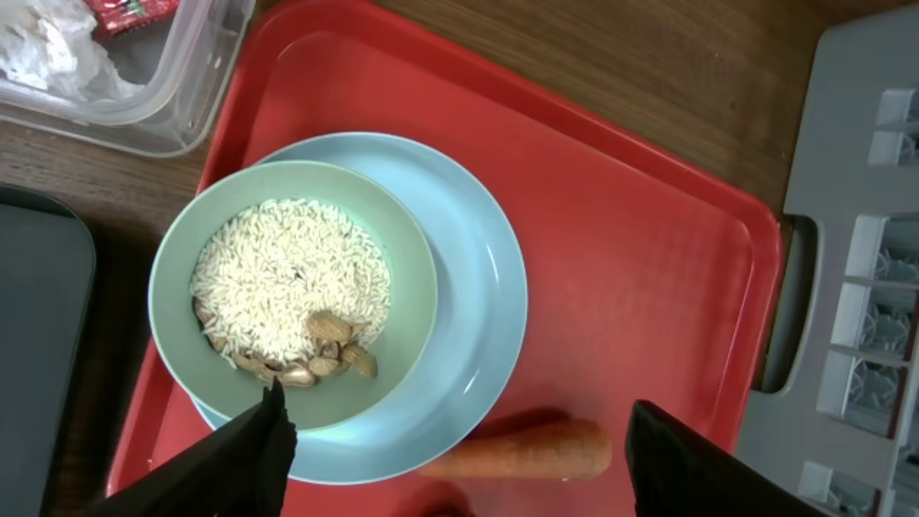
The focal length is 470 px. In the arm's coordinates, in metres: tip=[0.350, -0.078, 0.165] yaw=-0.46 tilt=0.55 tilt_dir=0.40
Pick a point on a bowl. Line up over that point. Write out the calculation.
Bowl: pixel (342, 399)
Spot straight below the gripper: (346, 310)
Error right in the image ~ -0.006 m
Error up in the image ~ -0.038 m
Image right, in the arm's axes = (cos(yaw), sin(yaw)) = (cos(-0.46), sin(-0.46)) = (0.896, -0.444)
Image up, in the arm's axes = (-sin(yaw), cos(yaw)) = (0.444, 0.896)
Move = error right * image right + error up * image up = -0.006 * (0.896, -0.444) + (-0.038) * (0.444, 0.896) = (-0.022, -0.031) m
New position = tip + move = (0.350, -0.078) + (-0.022, -0.031) = (0.328, -0.109) m
Distance to move = sqrt((-0.022)**2 + (-0.031)**2) = 0.038 m
Already lined up (within 0.02 m)? 0.038 >= 0.02, so no
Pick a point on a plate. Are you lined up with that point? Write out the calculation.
Plate: pixel (349, 454)
Spot straight below the gripper: (346, 310)
Error right in the image ~ 0.003 m
Error up in the image ~ -0.082 m
Image right, in the arm's axes = (cos(yaw), sin(yaw)) = (cos(-0.46), sin(-0.46)) = (0.896, -0.444)
Image up, in the arm's axes = (-sin(yaw), cos(yaw)) = (0.444, 0.896)
Move = error right * image right + error up * image up = 0.003 * (0.896, -0.444) + (-0.082) * (0.444, 0.896) = (-0.034, -0.075) m
New position = tip + move = (0.350, -0.078) + (-0.034, -0.075) = (0.316, -0.153) m
Distance to move = sqrt((-0.034)**2 + (-0.075)**2) = 0.082 m
Lined up (within 0.02 m)? 0.082 >= 0.02, so no
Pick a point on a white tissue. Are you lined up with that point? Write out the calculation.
White tissue: pixel (52, 58)
Spot straight below the gripper: (346, 310)
Error right in the image ~ -0.115 m
Error up in the image ~ 0.107 m
Image right, in the arm's axes = (cos(yaw), sin(yaw)) = (cos(-0.46), sin(-0.46)) = (0.896, -0.444)
Image up, in the arm's axes = (-sin(yaw), cos(yaw)) = (0.444, 0.896)
Move = error right * image right + error up * image up = -0.115 * (0.896, -0.444) + 0.107 * (0.444, 0.896) = (-0.056, 0.147) m
New position = tip + move = (0.350, -0.078) + (-0.056, 0.147) = (0.294, 0.069) m
Distance to move = sqrt((-0.056)**2 + 0.147**2) = 0.157 m
Lined up (within 0.02 m)? 0.157 >= 0.02, so no
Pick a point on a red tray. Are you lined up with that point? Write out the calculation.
Red tray: pixel (649, 241)
Spot straight below the gripper: (346, 310)
Error right in the image ~ 0.217 m
Error up in the image ~ 0.036 m
Image right, in the arm's axes = (cos(yaw), sin(yaw)) = (cos(-0.46), sin(-0.46)) = (0.896, -0.444)
Image up, in the arm's axes = (-sin(yaw), cos(yaw)) = (0.444, 0.896)
Move = error right * image right + error up * image up = 0.217 * (0.896, -0.444) + 0.036 * (0.444, 0.896) = (0.210, -0.064) m
New position = tip + move = (0.350, -0.078) + (0.210, -0.064) = (0.560, -0.142) m
Distance to move = sqrt(0.210**2 + (-0.064)**2) = 0.220 m
Lined up (within 0.02 m)? 0.220 >= 0.02, so no
